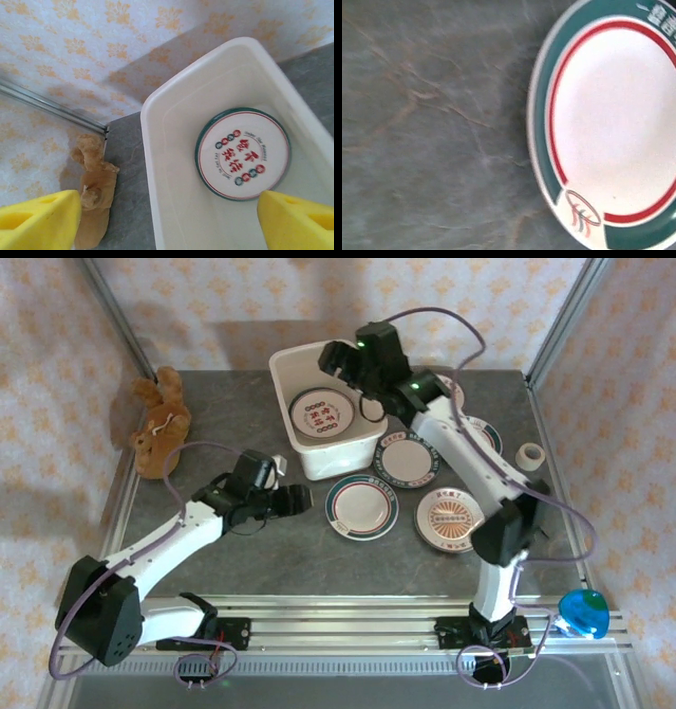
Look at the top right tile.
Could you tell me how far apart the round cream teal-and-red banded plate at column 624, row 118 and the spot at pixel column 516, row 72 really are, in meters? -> 0.09m
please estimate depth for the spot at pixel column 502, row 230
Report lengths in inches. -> 8in
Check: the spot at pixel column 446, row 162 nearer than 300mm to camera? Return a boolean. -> true
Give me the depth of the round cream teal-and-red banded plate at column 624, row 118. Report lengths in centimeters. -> 25cm
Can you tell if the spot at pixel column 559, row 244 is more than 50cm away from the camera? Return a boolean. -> false
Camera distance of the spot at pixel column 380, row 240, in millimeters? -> 173mm
